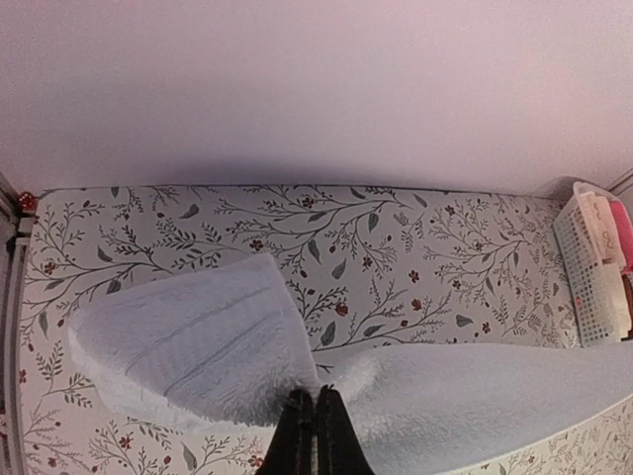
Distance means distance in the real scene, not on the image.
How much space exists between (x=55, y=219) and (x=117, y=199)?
8.8cm

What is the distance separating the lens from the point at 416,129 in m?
0.381

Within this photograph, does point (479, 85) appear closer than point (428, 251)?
Yes

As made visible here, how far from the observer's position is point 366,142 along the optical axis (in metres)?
0.392

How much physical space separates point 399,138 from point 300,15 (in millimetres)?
208

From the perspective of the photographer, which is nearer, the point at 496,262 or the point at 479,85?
the point at 479,85

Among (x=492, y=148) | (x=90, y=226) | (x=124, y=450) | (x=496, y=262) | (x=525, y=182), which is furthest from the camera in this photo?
(x=525, y=182)

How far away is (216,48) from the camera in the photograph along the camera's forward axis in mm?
244

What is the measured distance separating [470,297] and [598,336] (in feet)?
0.959

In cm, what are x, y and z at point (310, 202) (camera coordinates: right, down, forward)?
(-0.5, -4.0, 44.7)

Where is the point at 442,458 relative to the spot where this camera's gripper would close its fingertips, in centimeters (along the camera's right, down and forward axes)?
(6.2, 5.7, 3.5)

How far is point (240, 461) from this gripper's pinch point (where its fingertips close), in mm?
281

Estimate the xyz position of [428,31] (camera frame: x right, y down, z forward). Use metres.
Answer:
(0.102, -0.179, 0.251)

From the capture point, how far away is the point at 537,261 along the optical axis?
0.529m

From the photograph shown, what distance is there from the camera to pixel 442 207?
51.0 cm

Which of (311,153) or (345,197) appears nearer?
(311,153)

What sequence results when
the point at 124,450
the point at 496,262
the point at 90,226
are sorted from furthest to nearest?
the point at 496,262
the point at 90,226
the point at 124,450

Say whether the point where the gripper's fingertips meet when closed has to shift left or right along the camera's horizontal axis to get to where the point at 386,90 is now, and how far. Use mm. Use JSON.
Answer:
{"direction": "right", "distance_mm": 73}

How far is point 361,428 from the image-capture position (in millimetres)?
117

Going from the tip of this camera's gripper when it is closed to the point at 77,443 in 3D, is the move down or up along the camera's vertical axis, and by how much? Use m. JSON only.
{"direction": "down", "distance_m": 0.170}

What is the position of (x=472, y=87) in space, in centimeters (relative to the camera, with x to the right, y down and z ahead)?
(17.4, -15.9, 31.9)

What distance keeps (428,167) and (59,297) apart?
1.676 ft

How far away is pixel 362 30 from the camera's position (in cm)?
24.8

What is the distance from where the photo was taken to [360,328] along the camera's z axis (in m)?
0.390

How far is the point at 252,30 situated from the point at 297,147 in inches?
6.52

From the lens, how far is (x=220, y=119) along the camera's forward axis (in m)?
0.320

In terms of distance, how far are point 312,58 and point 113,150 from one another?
237 millimetres
